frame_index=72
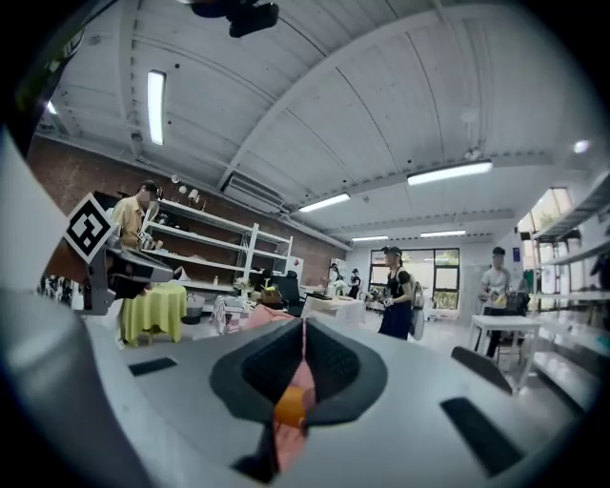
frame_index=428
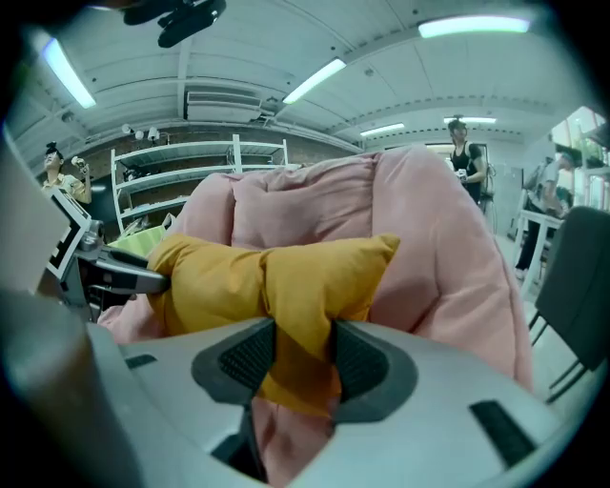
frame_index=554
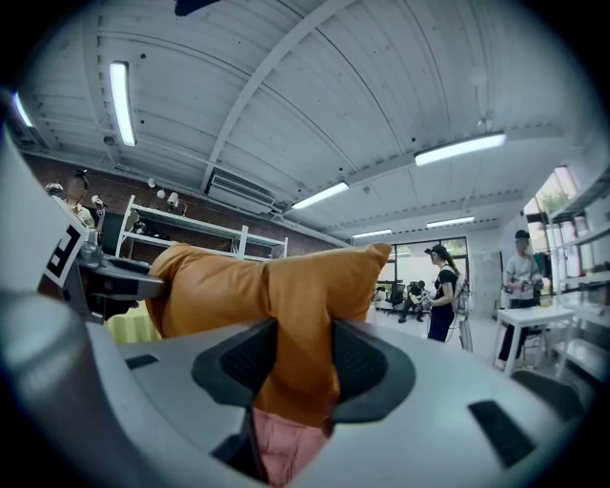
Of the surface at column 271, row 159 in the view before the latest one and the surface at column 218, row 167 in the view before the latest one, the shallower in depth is the surface at column 218, row 167 in the view before the latest one.
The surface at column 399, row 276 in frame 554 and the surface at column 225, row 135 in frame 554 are 5.2 m apart.
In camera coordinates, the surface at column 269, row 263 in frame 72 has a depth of 3.7 m.
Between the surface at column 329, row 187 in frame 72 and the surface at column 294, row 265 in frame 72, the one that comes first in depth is the surface at column 329, row 187 in frame 72.
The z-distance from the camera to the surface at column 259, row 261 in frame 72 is 3.5 m.
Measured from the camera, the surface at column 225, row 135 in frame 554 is 1.3 m away.
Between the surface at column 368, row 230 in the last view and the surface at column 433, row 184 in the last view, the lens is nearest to the surface at column 433, row 184 in the last view.
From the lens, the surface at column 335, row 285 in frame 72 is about 2.4 m away.
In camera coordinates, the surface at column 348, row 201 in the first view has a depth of 3.2 m.
